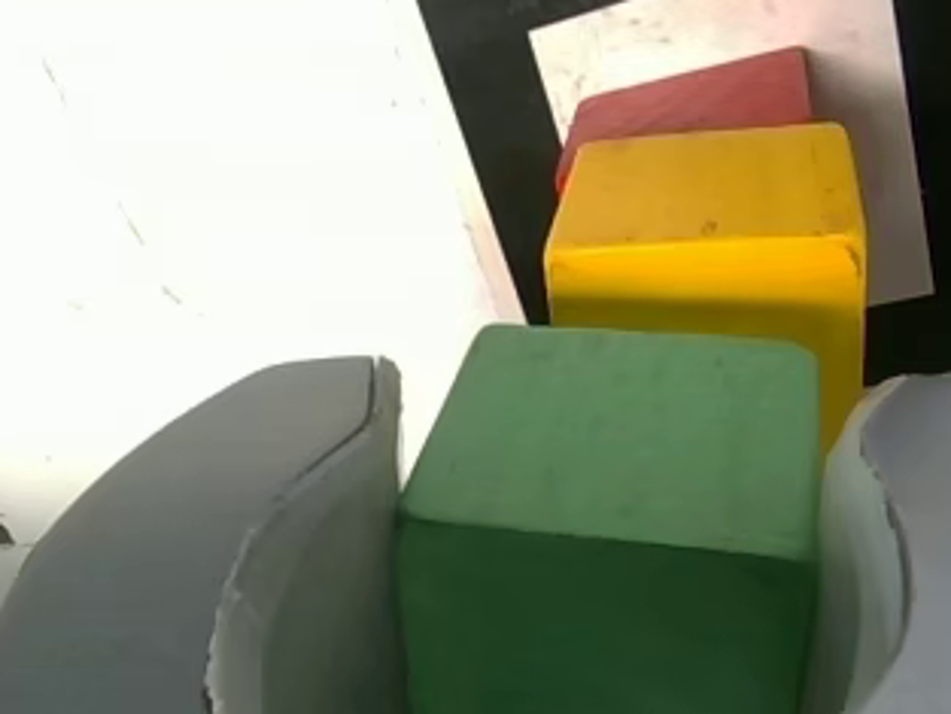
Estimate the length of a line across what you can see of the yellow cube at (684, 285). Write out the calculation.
True size ~ 3.9 cm
Opposite edges: (548, 285), (864, 285)
Size in pixels = 864 - 548 = 316 px
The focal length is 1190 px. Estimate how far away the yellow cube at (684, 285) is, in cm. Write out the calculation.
Depth = focal length * true size / size in pixels = 1190 * 3.9 / 316 = 14.7 cm
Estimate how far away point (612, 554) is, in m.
0.108
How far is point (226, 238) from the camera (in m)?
0.258
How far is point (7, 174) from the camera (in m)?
0.261
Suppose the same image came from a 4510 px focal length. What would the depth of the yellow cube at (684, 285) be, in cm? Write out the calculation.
Depth = focal length * true size / size in pixels = 4510 * 3.9 / 316 = 55.7 cm
